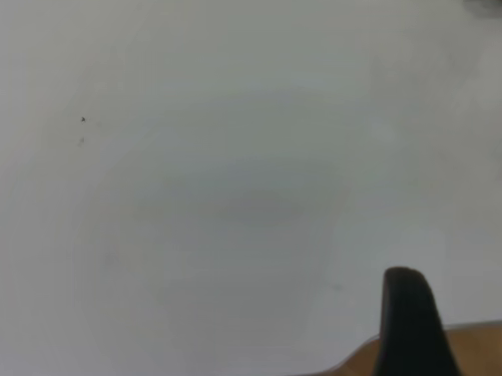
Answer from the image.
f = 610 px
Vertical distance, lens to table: 46 centimetres
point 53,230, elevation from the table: 0 centimetres
